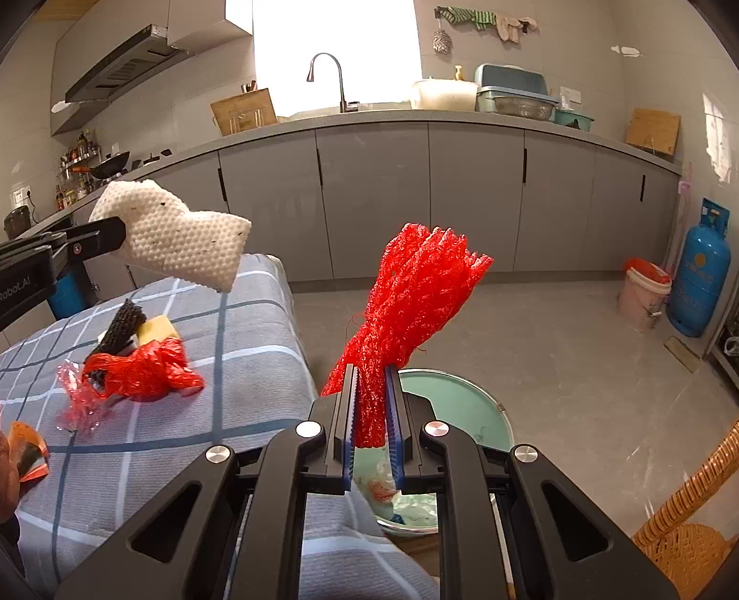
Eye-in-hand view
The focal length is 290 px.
Measured in 3D, the distance from the spot at <165, 417> to the spot at <273, 316> is eighteen centimetres.
The distance between the lens and the spot at <587, 217> is one hundred seven centimetres.
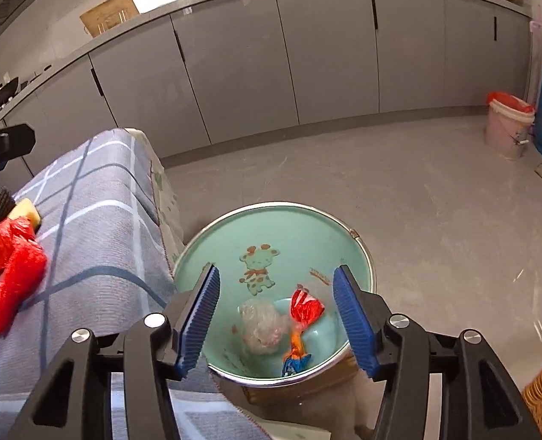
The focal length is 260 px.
Measured in 3D, the distance from the spot at <360, 384> to the spot at <160, 94> is one hundred twenty-four centimetres.
The distance between the lens and the spot at <457, 50> is eighty-six centimetres.
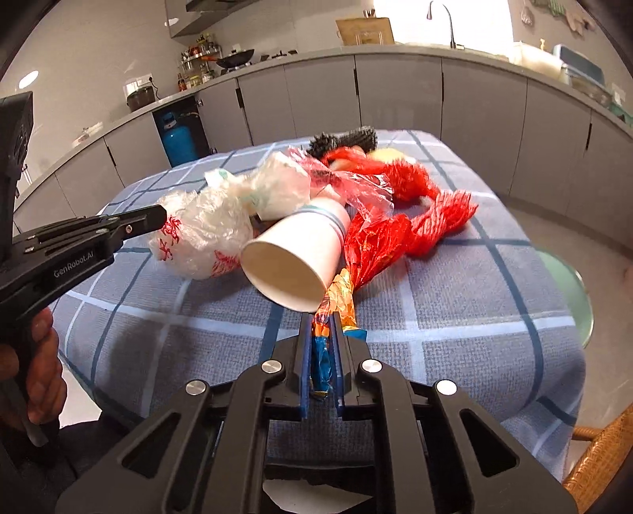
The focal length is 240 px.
Measured in 3D, the distance from the spot at <390, 173> to the spot at <245, 253> is eighteen centimetres.
The distance between the lens and the spot at <245, 253> is seventeen centimetres.
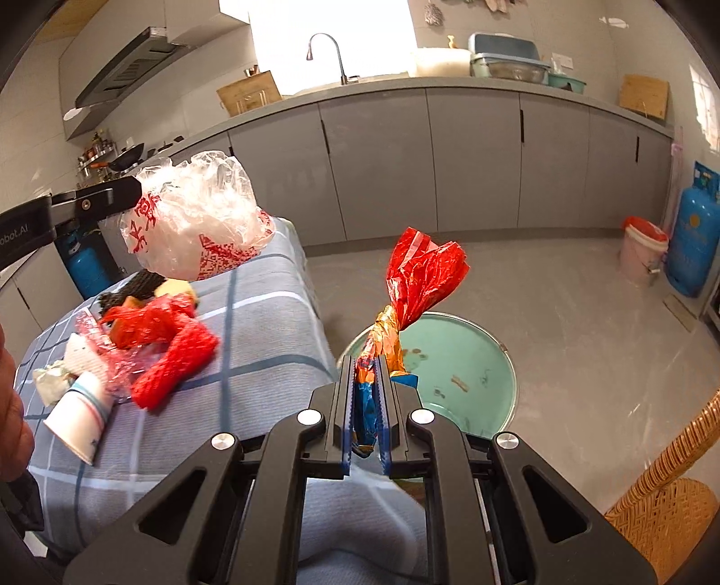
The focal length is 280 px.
Measured in 3D, the distance from the spot at <537, 124> to the spot at <553, 247> is sixty centimetres.
The distance between the lens and the spot at <537, 124> is eighty-three centimetres.
